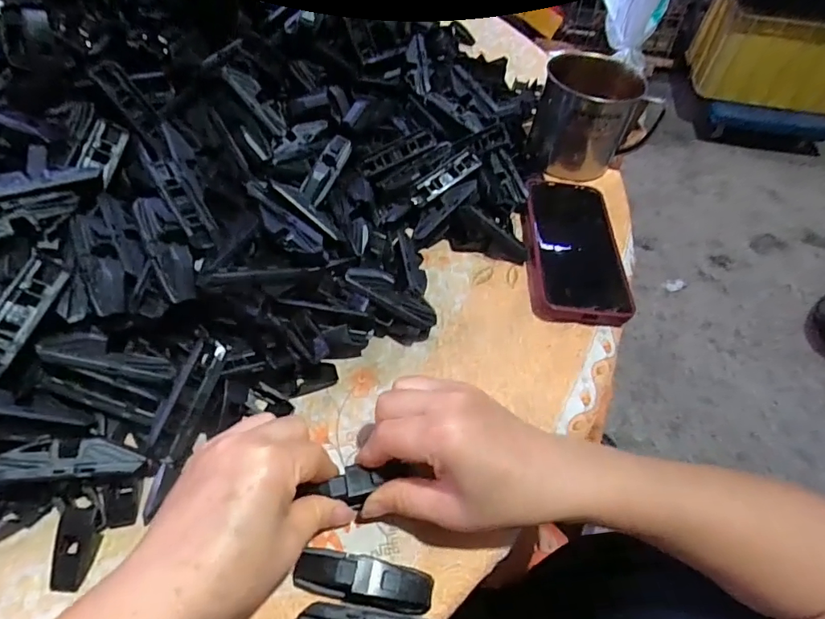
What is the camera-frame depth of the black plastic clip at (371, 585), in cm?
25.9
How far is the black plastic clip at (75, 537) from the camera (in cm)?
26.5
